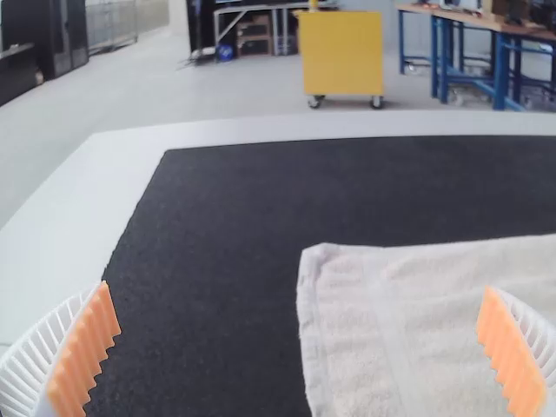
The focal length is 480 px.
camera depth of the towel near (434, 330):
1.3 feet
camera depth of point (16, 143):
11.1 feet
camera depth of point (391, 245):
1.8 feet
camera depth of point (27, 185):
8.5 feet
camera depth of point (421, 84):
14.2 feet
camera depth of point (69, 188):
2.4 feet
